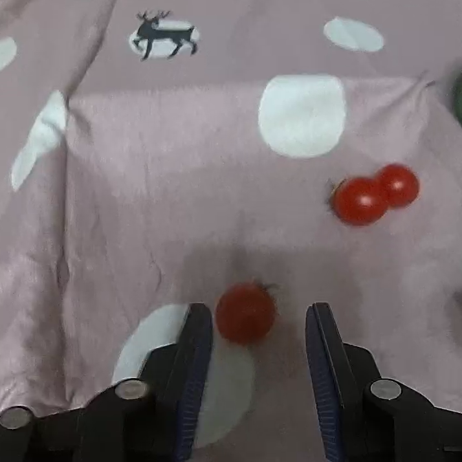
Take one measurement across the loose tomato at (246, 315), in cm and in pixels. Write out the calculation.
Physical size ~ 3.0 cm
Edge pixels: (246, 283), (246, 346)
Size in the image = 346 - 283 = 63 px
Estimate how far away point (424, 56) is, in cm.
38.8
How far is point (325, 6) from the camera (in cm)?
42.3
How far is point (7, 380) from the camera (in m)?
0.128
